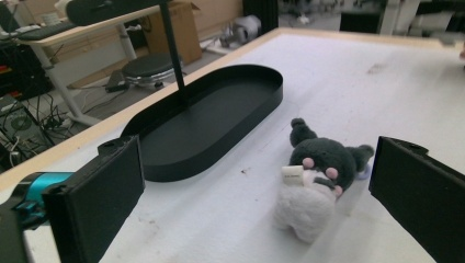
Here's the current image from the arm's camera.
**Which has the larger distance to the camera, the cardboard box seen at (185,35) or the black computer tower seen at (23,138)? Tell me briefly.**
The cardboard box.

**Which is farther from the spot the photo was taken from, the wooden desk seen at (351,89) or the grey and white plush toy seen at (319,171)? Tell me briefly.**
The wooden desk, I'd say.

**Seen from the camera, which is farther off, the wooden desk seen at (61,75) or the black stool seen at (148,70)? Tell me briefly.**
The more distant is the wooden desk.

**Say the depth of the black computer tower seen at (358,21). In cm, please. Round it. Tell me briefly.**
The depth is 190 cm.

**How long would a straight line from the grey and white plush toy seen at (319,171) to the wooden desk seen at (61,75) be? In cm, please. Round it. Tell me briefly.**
About 181 cm apart.

